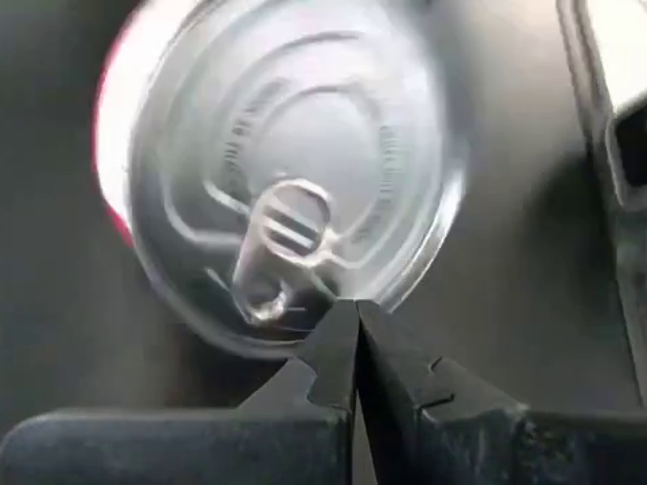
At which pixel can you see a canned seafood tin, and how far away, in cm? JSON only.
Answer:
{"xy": [287, 175], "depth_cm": 11.1}

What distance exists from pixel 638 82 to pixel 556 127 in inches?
2.41

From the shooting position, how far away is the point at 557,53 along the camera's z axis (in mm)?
189

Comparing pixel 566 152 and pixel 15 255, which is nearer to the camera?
pixel 15 255

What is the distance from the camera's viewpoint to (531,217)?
6.10 inches

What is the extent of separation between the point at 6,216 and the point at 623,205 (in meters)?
0.207

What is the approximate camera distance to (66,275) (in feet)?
0.364

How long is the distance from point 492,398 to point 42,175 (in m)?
0.123

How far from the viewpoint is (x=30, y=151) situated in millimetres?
120

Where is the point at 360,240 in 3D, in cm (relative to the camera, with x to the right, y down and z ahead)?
(1.0, -0.1, 11.4)

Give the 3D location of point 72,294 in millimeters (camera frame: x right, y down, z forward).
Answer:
(-64, 13, 110)

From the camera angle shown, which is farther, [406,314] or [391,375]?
[406,314]

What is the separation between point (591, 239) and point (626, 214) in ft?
0.075

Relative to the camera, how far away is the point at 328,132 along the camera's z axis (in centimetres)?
11.0

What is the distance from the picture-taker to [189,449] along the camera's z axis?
3.4cm

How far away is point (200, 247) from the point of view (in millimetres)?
108

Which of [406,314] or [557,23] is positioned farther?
[557,23]

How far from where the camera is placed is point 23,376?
0.332 feet
